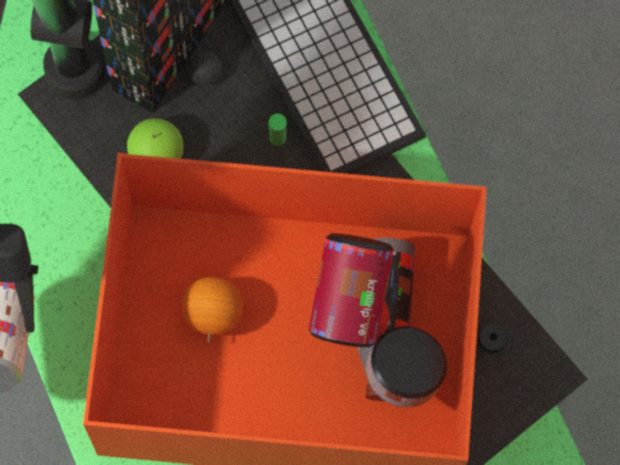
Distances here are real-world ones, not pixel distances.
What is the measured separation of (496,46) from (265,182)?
1238 millimetres

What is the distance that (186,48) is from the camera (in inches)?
89.97

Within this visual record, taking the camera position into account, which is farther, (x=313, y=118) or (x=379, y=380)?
(x=313, y=118)

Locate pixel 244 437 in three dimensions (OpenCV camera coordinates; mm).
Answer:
(-68, 212, 2011)

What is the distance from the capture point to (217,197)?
2.20 metres

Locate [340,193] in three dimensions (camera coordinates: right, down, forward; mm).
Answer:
(34, -43, 2150)

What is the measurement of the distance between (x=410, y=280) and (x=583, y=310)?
101.9 centimetres

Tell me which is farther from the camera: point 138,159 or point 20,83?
point 20,83

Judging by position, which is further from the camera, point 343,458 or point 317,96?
point 317,96

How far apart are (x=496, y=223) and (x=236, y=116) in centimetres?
98.9

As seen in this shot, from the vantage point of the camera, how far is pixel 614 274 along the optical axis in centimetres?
317.4

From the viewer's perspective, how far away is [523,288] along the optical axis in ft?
10.38

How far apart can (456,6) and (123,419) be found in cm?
135.7

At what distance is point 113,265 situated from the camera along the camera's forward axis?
212.6cm

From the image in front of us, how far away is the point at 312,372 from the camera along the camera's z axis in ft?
7.23

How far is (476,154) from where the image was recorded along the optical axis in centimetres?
323.3

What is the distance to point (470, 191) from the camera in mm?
2104

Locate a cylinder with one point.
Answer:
[277, 129]
